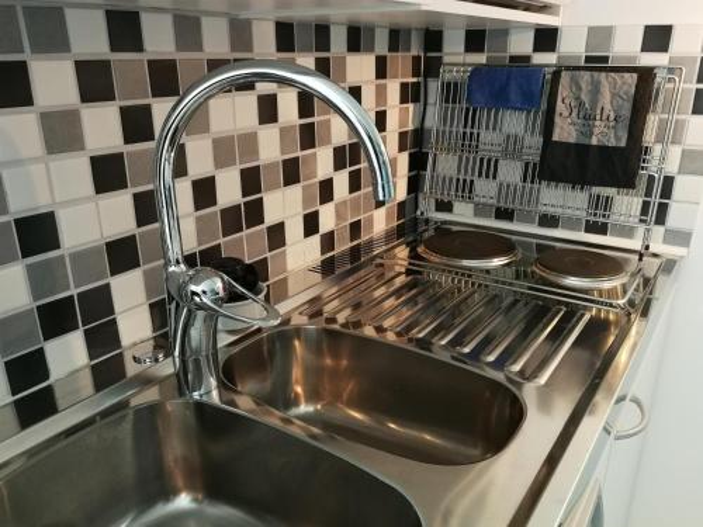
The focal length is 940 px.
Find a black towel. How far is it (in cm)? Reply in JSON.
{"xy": [596, 125], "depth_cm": 160.8}
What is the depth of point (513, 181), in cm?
175.3
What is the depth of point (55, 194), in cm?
118.9
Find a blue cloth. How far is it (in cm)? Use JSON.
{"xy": [505, 87], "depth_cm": 167.0}
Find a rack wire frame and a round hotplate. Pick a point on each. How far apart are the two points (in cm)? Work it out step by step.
Rack wire frame: pixel (516, 152), depth ≈ 171.6 cm
Round hotplate: pixel (468, 248), depth ≈ 167.0 cm
Gap across the image ≈ 19.8 cm
Depth gap = 171.6 - 167.0 = 4.6 cm
Total distance = sqrt(gap across the image^2 + depth gap^2) = sqrt(19.8^2 + 4.6^2) = 20.3 cm
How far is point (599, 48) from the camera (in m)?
1.634
